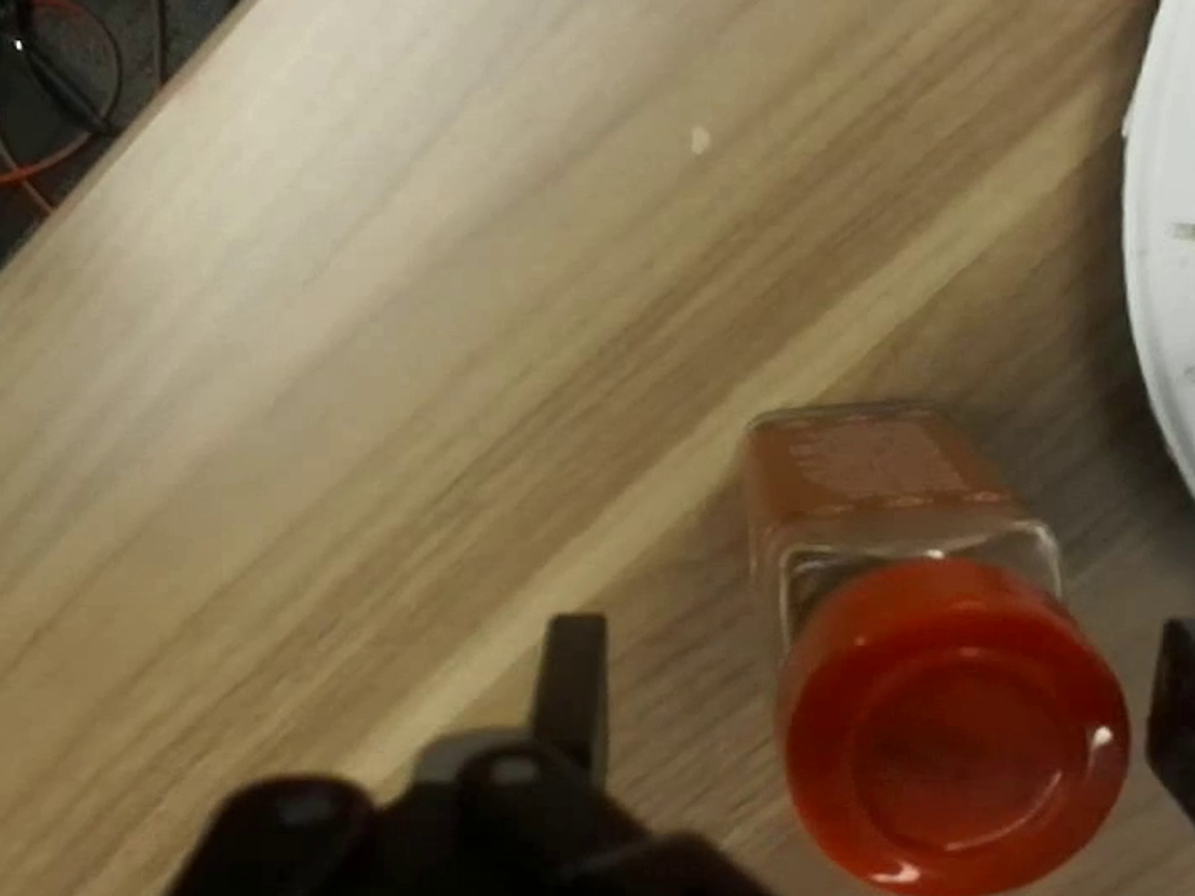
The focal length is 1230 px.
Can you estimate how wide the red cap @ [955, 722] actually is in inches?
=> 1.7 inches
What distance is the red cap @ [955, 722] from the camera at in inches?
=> 6.0 inches
